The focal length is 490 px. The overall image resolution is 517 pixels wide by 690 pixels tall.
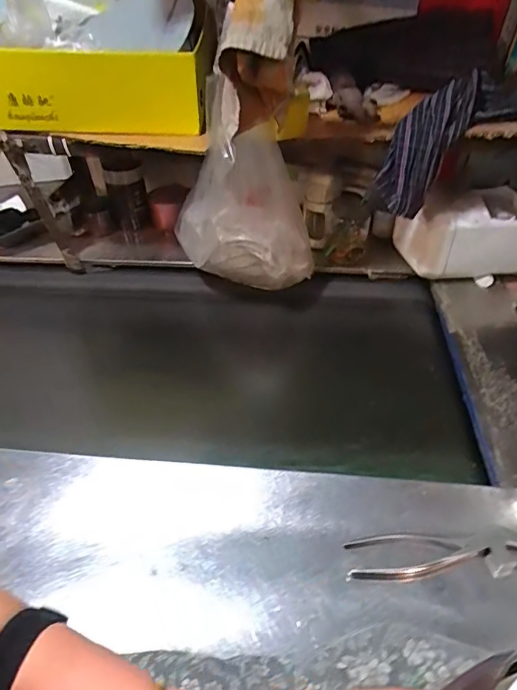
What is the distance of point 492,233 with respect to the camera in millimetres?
885

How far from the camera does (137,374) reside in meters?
0.993

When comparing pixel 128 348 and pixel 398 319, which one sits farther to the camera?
pixel 128 348

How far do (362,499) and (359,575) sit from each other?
8.4 centimetres

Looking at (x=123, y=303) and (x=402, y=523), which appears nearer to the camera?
(x=402, y=523)

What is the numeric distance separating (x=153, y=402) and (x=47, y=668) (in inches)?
28.67

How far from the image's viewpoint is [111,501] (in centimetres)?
57.2

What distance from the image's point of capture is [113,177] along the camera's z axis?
105.5 cm

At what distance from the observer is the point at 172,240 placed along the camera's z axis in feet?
3.582

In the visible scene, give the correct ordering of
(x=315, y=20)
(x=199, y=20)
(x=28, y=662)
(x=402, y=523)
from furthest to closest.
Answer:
(x=315, y=20), (x=199, y=20), (x=402, y=523), (x=28, y=662)

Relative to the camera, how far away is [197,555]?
527mm

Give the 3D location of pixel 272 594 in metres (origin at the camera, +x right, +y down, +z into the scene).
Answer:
(0.014, 0.257, 0.503)

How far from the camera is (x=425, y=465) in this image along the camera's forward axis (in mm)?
630

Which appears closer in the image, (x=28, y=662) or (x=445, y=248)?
(x=28, y=662)

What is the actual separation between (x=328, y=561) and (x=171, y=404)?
557 millimetres

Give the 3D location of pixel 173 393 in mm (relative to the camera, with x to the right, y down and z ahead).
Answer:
(-175, 100, 1001)

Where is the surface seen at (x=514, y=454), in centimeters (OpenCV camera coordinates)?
(32.9, 14.1, 62.7)

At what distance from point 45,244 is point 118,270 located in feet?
0.542

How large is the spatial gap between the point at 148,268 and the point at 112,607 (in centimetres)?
66.6

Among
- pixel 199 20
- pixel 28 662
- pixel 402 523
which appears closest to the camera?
pixel 28 662

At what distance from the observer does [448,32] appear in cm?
89.6

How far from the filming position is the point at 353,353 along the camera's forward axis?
3.004 ft

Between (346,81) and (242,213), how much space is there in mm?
302
